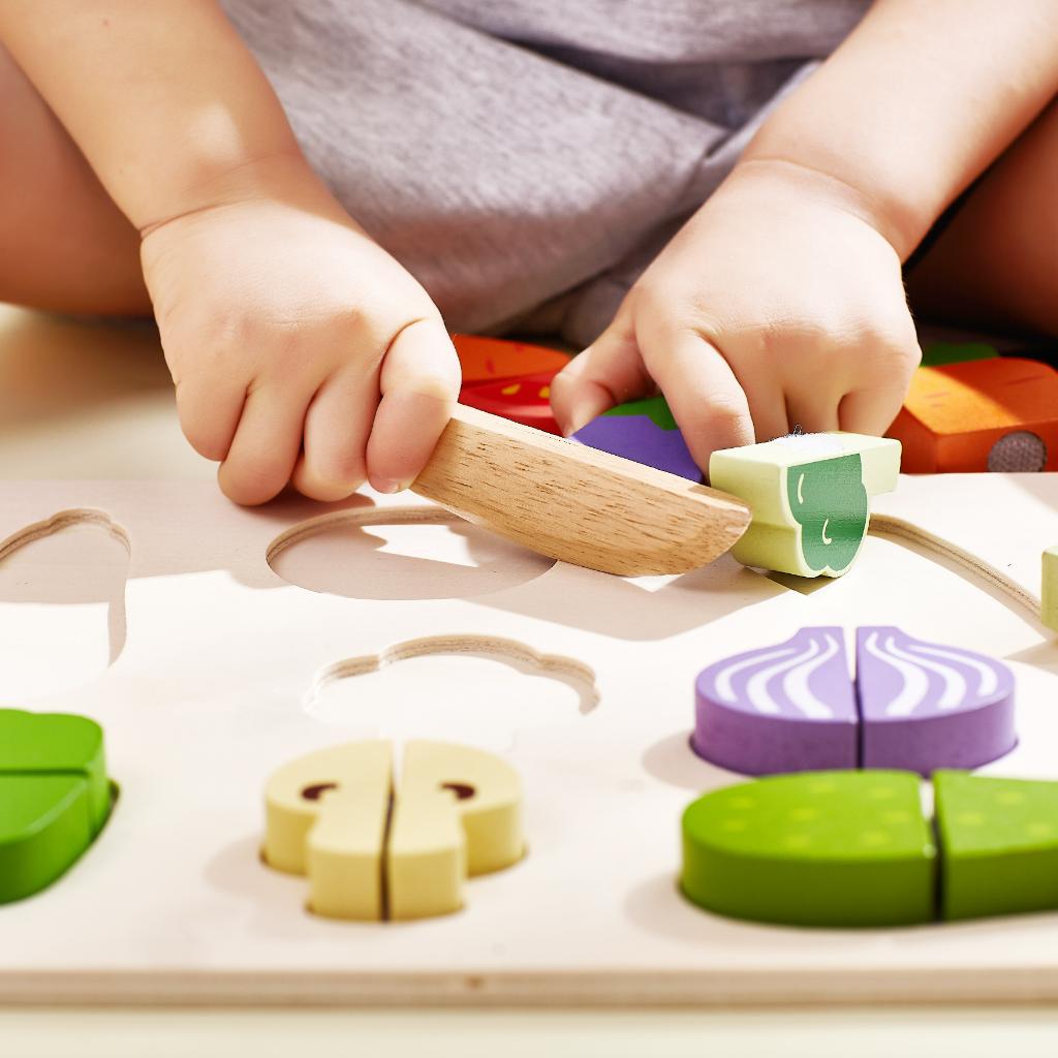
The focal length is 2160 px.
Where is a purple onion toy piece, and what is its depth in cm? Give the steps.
Position in the image: (780, 708)
Edge pixels: (691, 738), (851, 687)
Size in pixels = sqrt((851 - 691)^2 + (738 - 687)^2) = 168 px
Real size ≈ 3.1 cm
Depth = focal length * real size / size in pixels = 2160 * 3.1 / 168 = 39.9 cm
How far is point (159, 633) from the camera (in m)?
0.45
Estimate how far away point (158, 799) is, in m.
0.39
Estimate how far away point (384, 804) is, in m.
0.37
